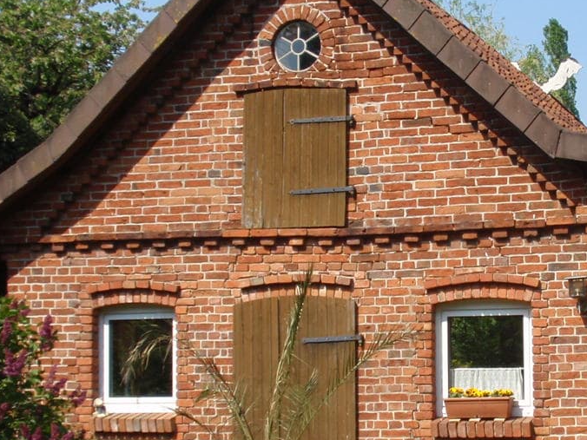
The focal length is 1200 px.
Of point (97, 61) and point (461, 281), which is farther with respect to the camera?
point (97, 61)

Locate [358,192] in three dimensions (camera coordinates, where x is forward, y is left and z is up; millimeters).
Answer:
(11778, -633, 270)

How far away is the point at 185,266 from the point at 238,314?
76cm

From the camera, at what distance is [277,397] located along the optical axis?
34.8 ft

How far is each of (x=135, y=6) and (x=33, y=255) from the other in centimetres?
1657

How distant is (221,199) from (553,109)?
555 cm

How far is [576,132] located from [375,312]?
2664 mm

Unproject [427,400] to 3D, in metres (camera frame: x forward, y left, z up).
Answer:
(11.27, -1.26, -1.71)

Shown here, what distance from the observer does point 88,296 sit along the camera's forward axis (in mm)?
12712

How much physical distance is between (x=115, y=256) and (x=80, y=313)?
0.70 m

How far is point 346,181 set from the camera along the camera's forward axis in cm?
1183

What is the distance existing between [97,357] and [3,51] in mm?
14000

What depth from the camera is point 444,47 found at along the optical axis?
11.1 meters

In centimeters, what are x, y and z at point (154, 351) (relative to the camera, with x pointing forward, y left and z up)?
(1259, 141, -136)

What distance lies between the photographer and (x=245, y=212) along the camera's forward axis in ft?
39.9

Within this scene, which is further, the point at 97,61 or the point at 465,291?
the point at 97,61

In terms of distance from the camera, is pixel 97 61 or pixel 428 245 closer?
pixel 428 245

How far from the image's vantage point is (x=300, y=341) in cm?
1176

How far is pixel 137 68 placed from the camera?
12148mm

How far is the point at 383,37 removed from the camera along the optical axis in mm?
11862

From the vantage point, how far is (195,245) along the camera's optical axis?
1234 cm
